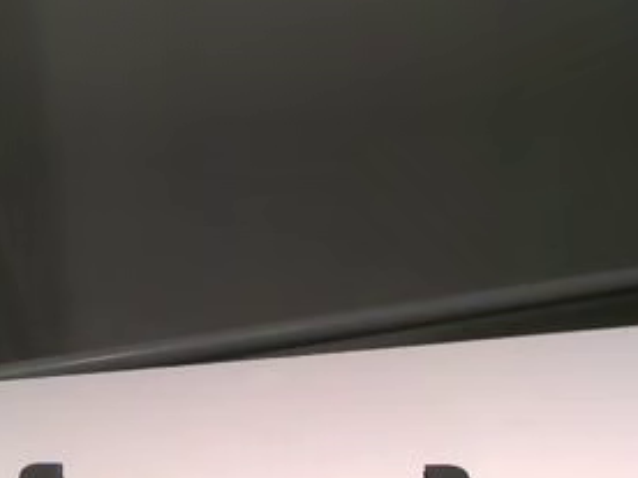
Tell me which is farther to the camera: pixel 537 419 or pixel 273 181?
pixel 273 181

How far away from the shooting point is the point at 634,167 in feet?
3.623

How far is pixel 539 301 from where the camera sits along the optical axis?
0.889 m

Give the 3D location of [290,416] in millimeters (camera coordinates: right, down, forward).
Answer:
(-14, 81, 414)

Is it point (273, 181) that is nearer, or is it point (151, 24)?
point (151, 24)

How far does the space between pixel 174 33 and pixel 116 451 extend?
0.535 meters

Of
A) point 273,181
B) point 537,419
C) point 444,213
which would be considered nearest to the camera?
point 537,419

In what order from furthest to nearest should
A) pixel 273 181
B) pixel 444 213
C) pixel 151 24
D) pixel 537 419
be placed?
pixel 444 213 > pixel 273 181 > pixel 151 24 > pixel 537 419

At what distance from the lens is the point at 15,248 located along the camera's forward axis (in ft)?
2.765

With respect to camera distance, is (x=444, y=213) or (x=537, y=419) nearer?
(x=537, y=419)

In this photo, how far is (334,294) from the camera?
99.9cm

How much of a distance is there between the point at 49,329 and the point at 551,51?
60.1 centimetres

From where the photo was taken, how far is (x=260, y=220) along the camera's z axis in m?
0.931

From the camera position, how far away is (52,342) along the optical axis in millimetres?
889

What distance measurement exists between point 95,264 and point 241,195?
162 millimetres

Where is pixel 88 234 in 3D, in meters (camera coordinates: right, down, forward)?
(-0.224, -0.004, 0.864)

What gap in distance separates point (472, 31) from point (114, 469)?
70.7 cm

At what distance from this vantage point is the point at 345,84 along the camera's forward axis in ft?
3.012

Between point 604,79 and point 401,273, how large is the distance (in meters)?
0.308

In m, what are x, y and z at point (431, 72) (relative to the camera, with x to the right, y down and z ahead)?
(0.112, -0.170, 0.953)

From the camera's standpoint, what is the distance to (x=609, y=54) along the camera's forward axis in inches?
40.77

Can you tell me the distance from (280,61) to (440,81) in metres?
0.179

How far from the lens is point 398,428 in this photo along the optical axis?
41.0 cm
